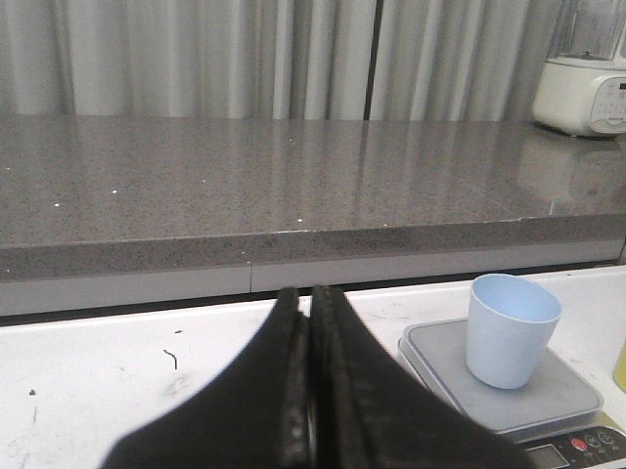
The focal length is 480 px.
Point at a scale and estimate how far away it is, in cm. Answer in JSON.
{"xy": [553, 415], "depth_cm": 41.3}
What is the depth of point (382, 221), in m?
0.626
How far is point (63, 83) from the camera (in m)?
1.070
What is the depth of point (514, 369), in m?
0.420
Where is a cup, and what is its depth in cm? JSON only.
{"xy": [510, 331], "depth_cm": 39.9}
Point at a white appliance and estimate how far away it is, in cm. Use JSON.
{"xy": [581, 92], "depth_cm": 115.0}
